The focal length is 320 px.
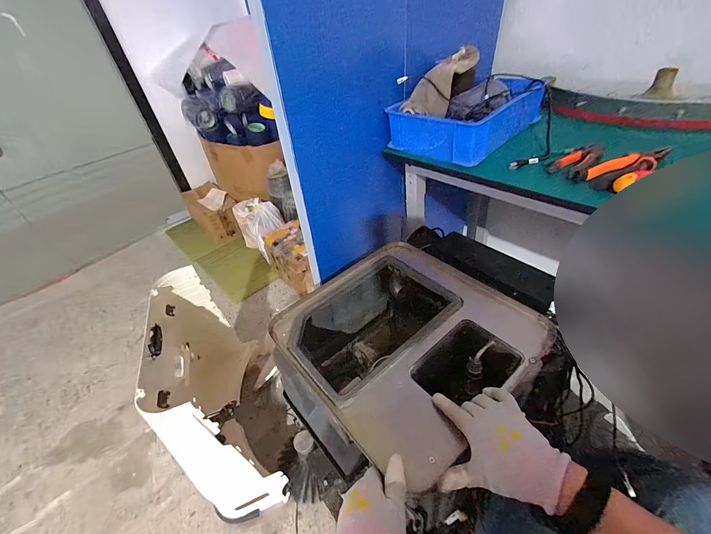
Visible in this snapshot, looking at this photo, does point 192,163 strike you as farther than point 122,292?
Yes

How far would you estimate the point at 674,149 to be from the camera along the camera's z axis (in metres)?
0.63

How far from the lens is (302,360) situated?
1.744 ft

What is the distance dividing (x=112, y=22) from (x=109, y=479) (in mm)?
1945

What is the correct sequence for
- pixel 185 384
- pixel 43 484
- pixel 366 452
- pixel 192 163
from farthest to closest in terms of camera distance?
pixel 192 163, pixel 43 484, pixel 185 384, pixel 366 452

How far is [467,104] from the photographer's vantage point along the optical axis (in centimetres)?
69.6

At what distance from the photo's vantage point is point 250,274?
66.15 inches

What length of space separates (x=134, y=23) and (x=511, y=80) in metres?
1.83

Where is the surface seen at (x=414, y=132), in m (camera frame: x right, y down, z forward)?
(0.137, -0.311, 0.735)

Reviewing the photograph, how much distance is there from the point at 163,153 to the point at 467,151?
2.00 metres

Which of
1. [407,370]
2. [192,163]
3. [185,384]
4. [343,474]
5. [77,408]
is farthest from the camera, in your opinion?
[192,163]

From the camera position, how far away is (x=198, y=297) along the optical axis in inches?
35.99

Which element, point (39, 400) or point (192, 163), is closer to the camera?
point (39, 400)

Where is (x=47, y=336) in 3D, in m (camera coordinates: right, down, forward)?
(-1.365, 0.309, 1.412)

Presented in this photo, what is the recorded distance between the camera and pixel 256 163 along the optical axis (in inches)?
65.27

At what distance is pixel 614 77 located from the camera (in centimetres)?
90.6

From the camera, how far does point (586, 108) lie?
780mm

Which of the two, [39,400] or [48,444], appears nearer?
[48,444]

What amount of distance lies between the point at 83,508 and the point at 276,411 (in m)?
0.60

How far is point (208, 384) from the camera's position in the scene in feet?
3.30

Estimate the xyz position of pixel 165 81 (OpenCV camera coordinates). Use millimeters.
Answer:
(-1053, -1028, 1767)

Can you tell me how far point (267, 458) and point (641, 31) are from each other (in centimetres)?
154.6

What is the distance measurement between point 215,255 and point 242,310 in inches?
21.72
